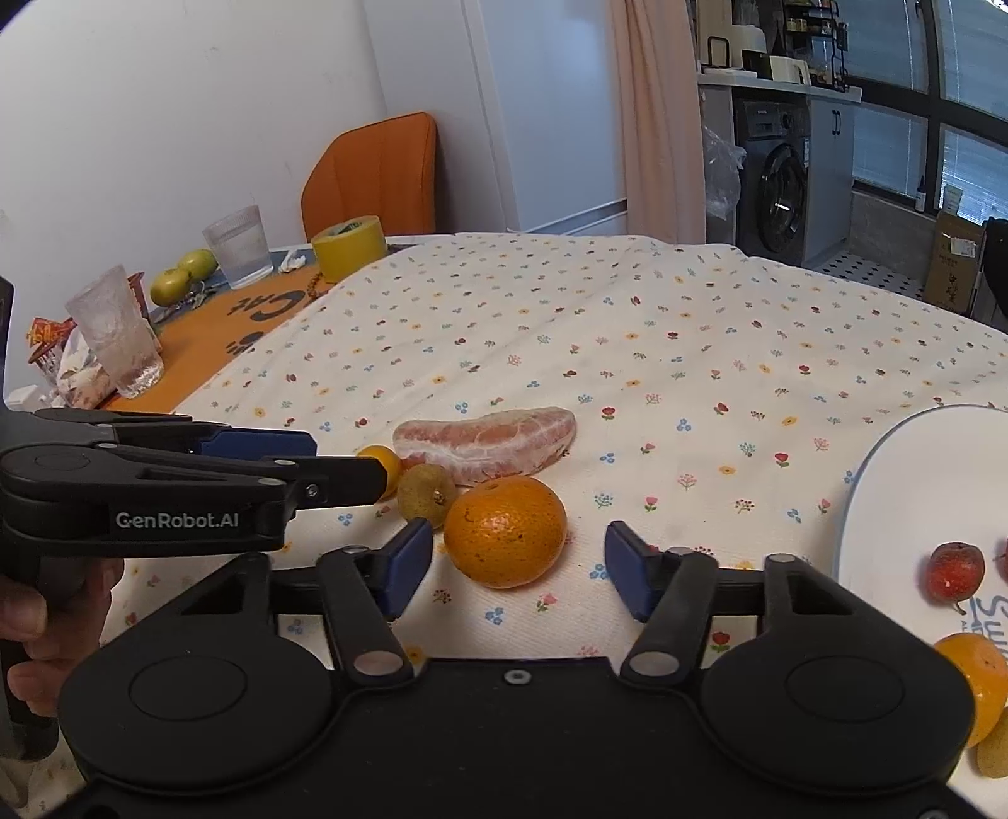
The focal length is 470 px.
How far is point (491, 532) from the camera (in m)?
0.155
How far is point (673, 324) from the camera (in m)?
0.292
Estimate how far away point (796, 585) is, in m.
0.075
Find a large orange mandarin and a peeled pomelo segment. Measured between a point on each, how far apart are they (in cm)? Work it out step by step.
Large orange mandarin: at (505, 530), depth ~ 15.5 cm
Peeled pomelo segment: at (512, 441), depth ~ 20.1 cm
Gap across the image ~ 2.7 cm
Depth gap = 20.1 - 15.5 = 4.6 cm
Straight-line distance = sqrt(gap across the image**2 + depth gap**2) = sqrt(2.7**2 + 4.6**2) = 5.3 cm
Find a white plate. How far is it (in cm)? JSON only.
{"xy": [915, 470], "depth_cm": 13.6}
